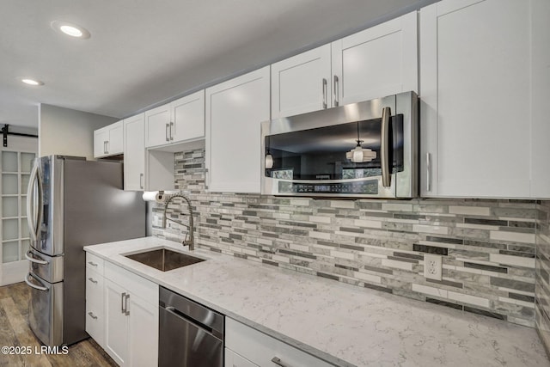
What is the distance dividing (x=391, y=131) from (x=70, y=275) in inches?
112

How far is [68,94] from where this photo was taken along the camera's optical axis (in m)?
2.63

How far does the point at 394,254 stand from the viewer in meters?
1.40

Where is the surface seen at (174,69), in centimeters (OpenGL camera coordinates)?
(-76, 86, -208)

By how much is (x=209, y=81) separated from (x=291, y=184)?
146cm

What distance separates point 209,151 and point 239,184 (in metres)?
0.37

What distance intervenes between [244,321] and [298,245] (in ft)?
2.28

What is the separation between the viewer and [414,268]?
1342 mm

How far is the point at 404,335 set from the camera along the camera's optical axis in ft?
3.41

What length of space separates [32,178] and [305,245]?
2641mm

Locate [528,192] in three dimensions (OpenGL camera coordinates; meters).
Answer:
(0.79, -0.03, -0.85)

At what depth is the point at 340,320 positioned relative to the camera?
3.79 feet

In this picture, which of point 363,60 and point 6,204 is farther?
point 6,204

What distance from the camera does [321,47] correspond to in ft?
4.38

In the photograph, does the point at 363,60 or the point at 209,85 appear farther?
the point at 209,85

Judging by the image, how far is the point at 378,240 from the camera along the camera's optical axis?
145 cm

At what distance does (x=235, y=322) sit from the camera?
1236 mm

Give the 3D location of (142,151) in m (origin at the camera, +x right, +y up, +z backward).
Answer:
(-1.21, 0.29, -2.49)

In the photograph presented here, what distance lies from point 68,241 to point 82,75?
1.43 metres

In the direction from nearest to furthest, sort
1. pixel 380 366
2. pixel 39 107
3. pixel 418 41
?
1. pixel 380 366
2. pixel 418 41
3. pixel 39 107

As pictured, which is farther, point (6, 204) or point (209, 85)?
point (6, 204)

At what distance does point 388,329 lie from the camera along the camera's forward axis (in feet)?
3.56

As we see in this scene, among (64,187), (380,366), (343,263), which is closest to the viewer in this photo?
(380,366)
